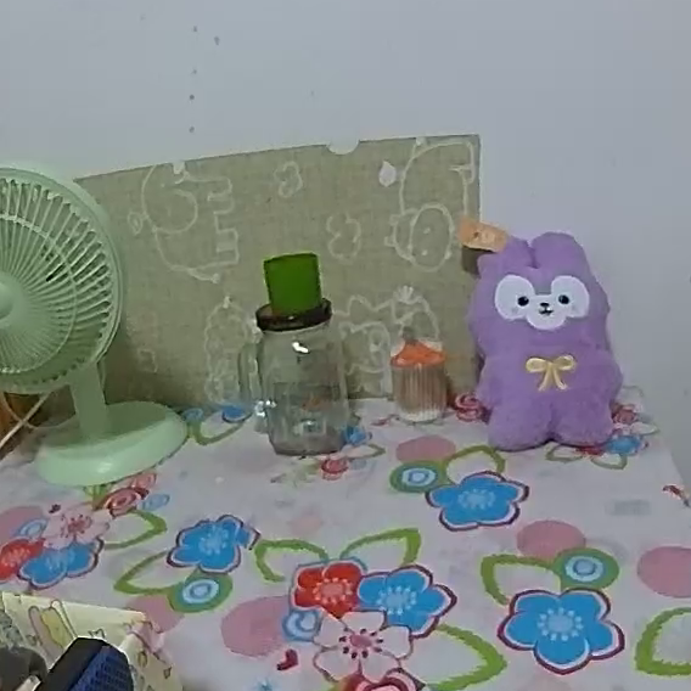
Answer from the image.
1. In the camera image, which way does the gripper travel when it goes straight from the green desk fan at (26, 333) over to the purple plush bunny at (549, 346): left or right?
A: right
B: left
A
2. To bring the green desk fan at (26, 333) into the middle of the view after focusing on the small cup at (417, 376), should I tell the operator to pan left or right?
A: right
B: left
B
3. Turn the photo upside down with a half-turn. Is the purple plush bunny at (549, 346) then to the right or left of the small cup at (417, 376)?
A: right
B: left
B
